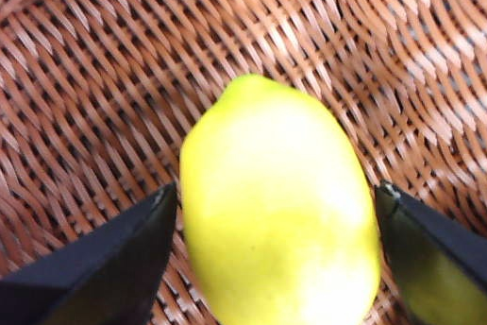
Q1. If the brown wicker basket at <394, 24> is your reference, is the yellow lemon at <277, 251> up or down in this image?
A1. Down.

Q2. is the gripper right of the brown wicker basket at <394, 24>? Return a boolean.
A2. False

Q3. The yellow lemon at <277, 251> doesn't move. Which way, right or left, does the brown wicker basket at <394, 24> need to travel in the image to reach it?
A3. Left.

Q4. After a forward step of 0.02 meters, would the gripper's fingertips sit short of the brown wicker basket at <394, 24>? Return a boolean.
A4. True

